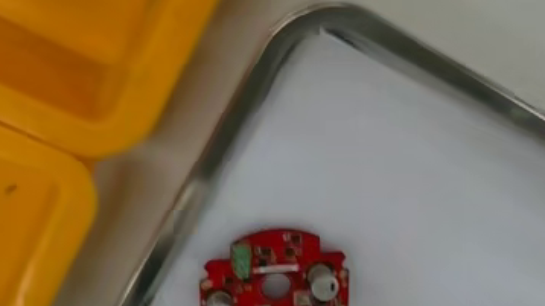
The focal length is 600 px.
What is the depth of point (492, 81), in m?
0.343
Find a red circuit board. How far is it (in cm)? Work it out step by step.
Position in the image: (268, 294)
Opposite edges: (200, 296), (347, 296)
Span in pixels = 347 − 200 = 147 px
Real span ≈ 9.2 cm
Distance from the camera = focal length × real span ÷ span in pixels = 600 × 9.2 ÷ 147 = 37.6 cm
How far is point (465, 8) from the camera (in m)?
0.323
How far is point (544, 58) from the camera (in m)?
0.343
